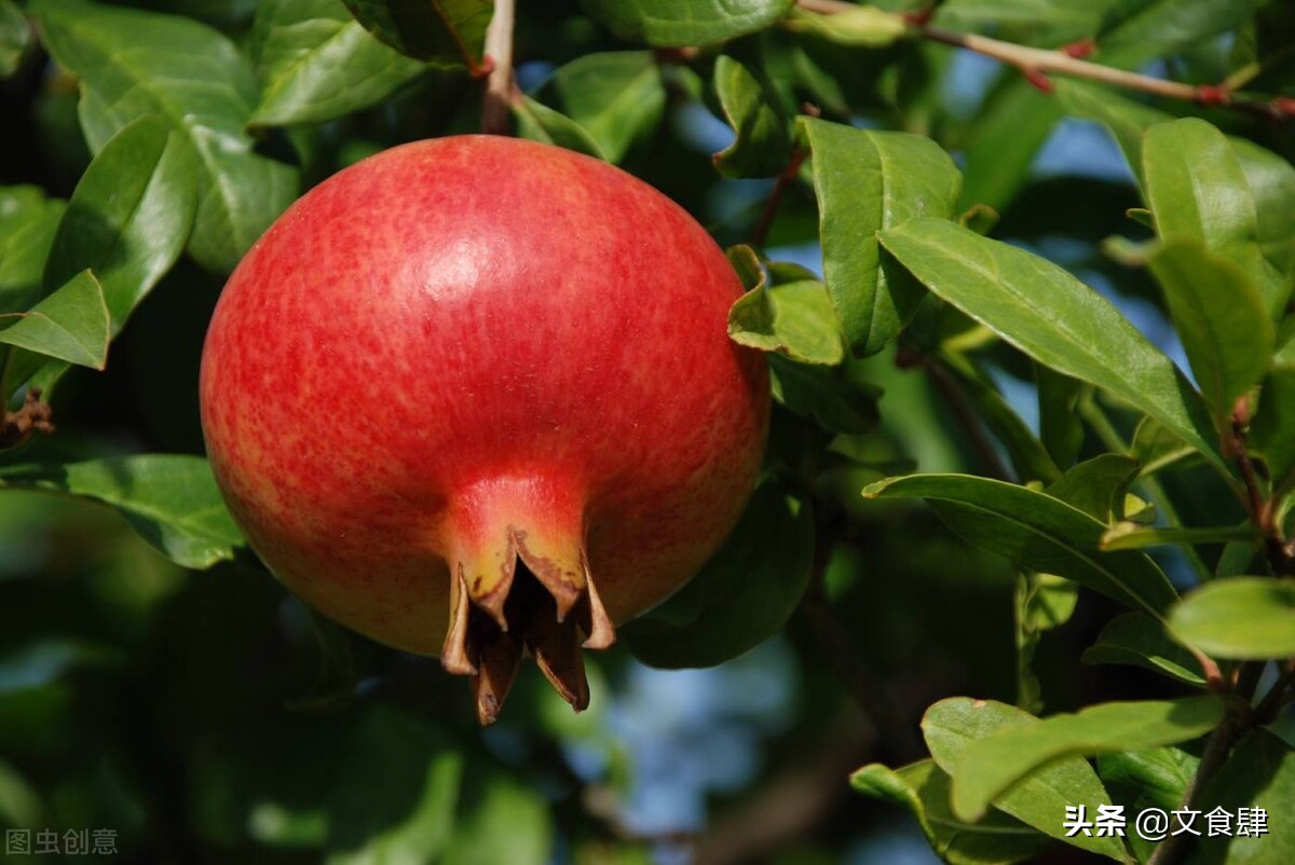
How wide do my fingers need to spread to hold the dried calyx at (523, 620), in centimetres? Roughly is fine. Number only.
3
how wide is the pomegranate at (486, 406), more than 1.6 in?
Yep.
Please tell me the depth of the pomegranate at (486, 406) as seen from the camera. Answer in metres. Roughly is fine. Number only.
0.35
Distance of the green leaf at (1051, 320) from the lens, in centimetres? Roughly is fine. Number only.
36
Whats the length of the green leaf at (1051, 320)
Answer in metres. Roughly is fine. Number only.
0.06
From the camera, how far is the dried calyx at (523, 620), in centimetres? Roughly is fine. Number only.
37
